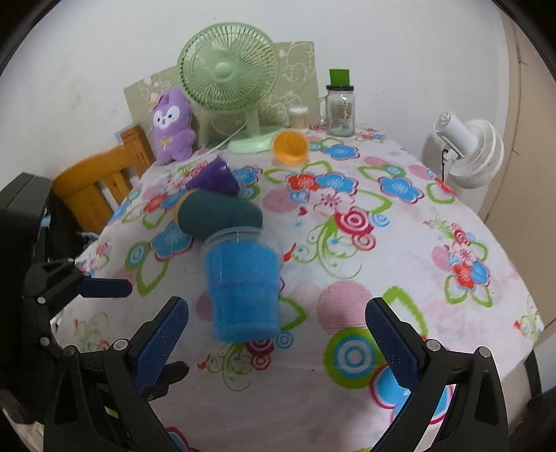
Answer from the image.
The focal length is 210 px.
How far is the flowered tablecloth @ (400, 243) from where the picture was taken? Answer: 23.1 centimetres.
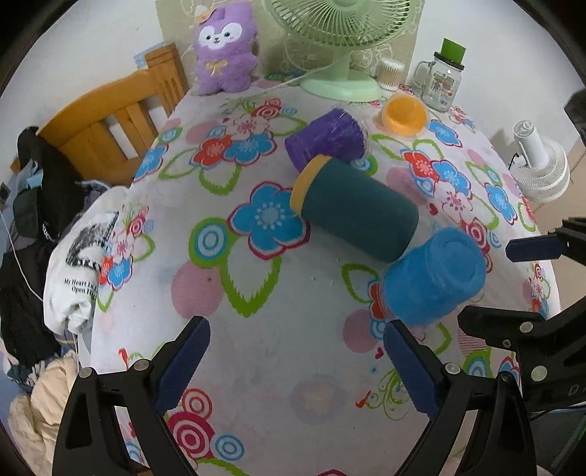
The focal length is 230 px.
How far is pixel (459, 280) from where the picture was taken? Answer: 11.7 centimetres.
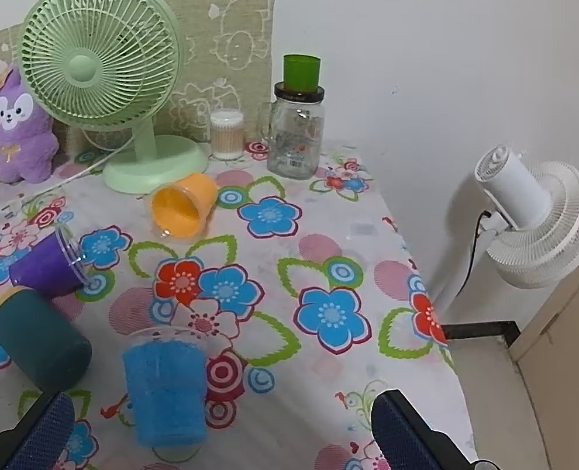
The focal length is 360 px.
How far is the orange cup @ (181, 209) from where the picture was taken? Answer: 43.9 centimetres.
